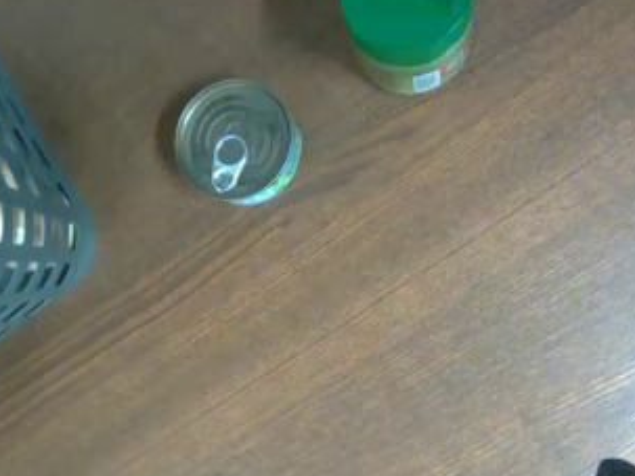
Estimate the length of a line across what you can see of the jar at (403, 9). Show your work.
Real span ≈ 6.5 cm
Edge pixels: (342, 9), (474, 9)
Apparent span = 474 - 342 = 132 px
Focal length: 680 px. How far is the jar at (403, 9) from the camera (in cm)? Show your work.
Distance = focal length * real span / apparent span = 680 * 6.5 / 132 = 33.5 cm
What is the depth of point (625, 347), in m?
0.382
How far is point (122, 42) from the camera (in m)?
0.483
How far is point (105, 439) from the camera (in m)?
0.470
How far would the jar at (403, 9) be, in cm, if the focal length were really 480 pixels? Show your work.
Distance = focal length * real span / apparent span = 480 * 6.5 / 132 = 23.6 cm
